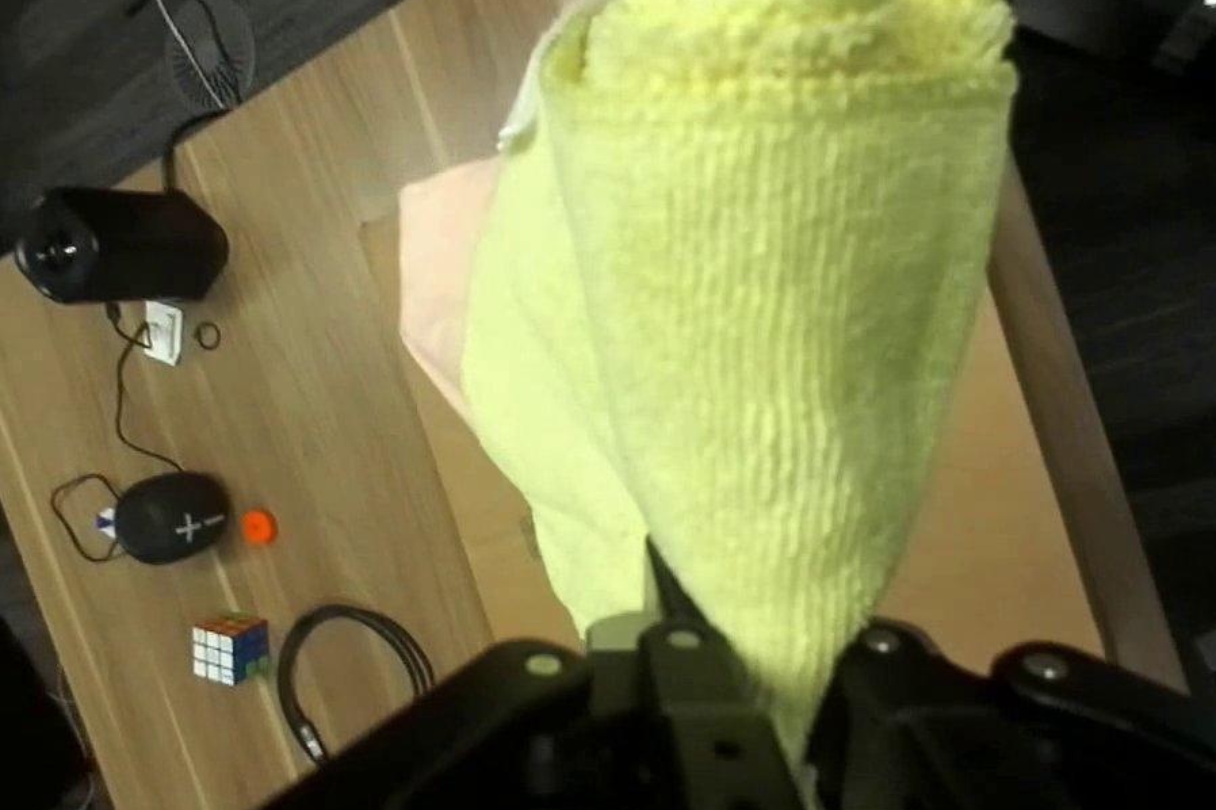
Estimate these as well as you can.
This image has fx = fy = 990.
Q: Suppose the image is rotated 180 degrees. Which of the black speaker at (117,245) or the puzzle cube at (232,642) would end up nearer the top edge?
A: The puzzle cube.
Q: Suppose the right side of the image were blacked out. Would the black speaker be hidden?
A: No.
Q: Is the black speaker closer to the image's left edge than to its right edge?
A: Yes.
